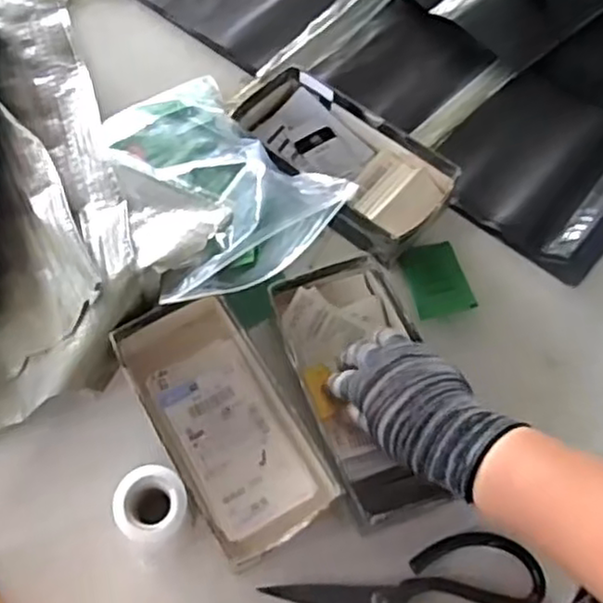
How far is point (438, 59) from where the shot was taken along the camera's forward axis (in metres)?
0.84

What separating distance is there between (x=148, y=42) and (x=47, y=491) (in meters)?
0.52

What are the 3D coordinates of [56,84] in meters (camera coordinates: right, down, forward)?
(-0.289, -0.255, 0.800)

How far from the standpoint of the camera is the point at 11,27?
84.7 cm

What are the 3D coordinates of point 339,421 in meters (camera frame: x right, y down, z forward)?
(0.030, 0.101, 0.621)

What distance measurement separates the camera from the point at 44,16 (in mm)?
853

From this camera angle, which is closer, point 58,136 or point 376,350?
point 376,350

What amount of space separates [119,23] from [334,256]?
41.3 cm

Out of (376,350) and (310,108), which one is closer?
(376,350)

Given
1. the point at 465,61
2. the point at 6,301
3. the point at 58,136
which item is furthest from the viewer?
the point at 465,61

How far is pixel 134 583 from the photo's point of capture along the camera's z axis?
565 mm

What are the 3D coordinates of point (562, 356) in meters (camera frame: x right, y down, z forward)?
(0.241, 0.049, 0.688)

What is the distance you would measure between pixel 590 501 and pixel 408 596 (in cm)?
20.6

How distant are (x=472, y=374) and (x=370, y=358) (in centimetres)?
14.9

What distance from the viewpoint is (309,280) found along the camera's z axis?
65.2cm

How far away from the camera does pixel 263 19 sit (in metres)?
0.85

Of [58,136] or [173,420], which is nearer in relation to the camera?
[173,420]

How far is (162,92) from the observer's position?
2.567ft

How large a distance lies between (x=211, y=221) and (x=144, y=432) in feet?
0.64

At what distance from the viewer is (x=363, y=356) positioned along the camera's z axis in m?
0.58

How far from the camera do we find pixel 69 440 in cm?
61.9

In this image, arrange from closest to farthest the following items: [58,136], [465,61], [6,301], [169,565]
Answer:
1. [169,565]
2. [6,301]
3. [58,136]
4. [465,61]

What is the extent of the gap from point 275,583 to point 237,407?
0.14m
